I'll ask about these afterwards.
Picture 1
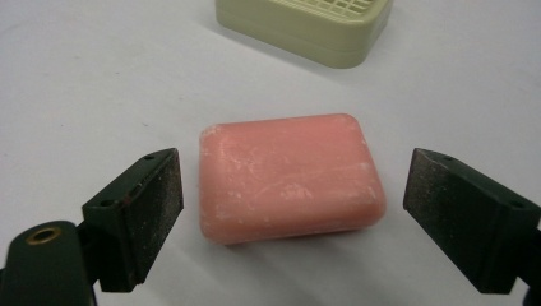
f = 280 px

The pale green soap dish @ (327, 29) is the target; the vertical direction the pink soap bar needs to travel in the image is up.
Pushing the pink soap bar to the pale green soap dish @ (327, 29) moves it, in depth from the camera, farther
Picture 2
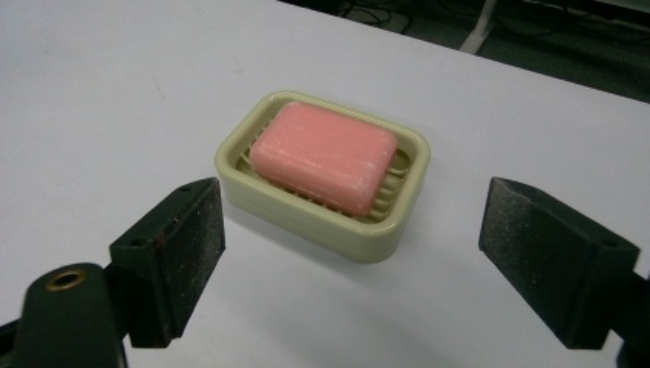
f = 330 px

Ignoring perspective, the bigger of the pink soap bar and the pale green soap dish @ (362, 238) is the pale green soap dish.
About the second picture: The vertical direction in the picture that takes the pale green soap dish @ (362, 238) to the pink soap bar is up.
